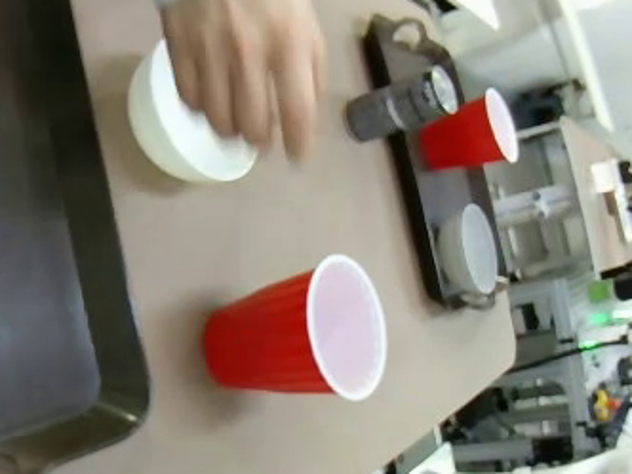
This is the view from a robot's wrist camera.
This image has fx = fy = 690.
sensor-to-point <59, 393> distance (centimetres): 38.8
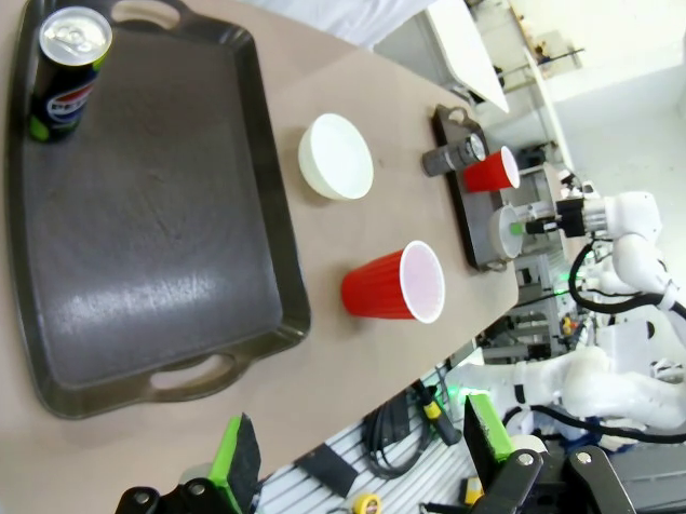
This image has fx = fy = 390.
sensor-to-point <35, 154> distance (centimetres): 24.9
